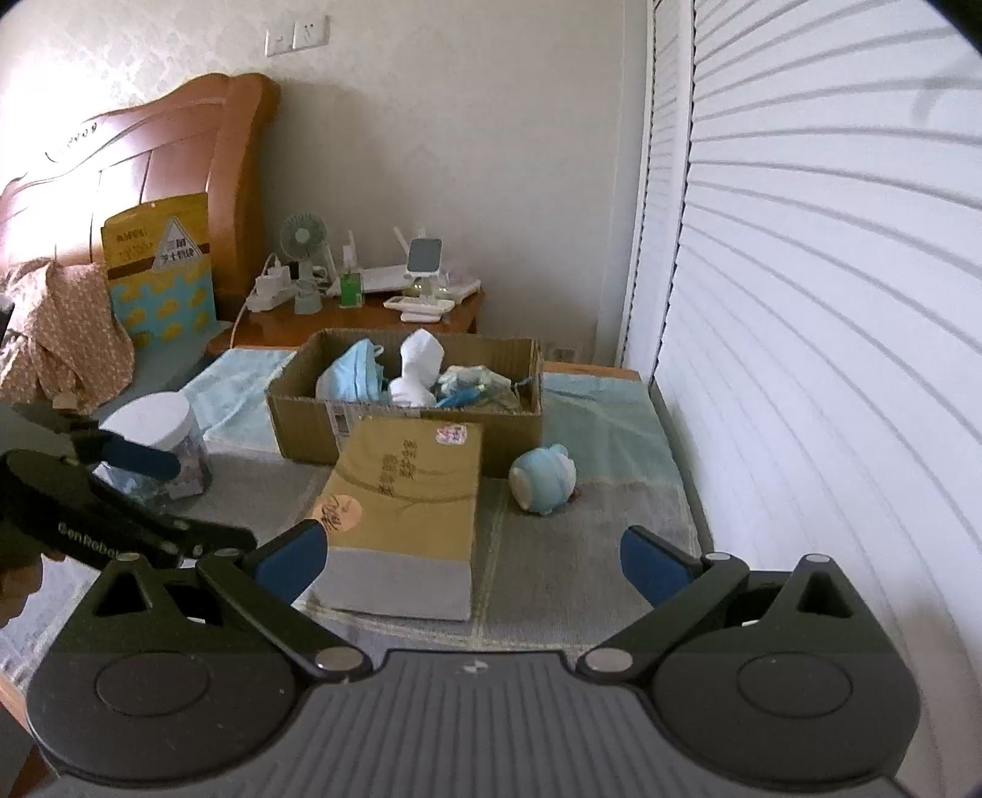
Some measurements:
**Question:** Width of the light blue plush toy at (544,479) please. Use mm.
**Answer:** 50 millimeters

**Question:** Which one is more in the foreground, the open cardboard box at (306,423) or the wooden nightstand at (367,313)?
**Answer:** The open cardboard box

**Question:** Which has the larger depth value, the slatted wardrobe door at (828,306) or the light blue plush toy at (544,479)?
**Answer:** The light blue plush toy

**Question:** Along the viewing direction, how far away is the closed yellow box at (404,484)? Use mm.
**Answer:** 271 millimeters

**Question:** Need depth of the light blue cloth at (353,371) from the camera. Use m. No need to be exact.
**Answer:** 0.39 meters

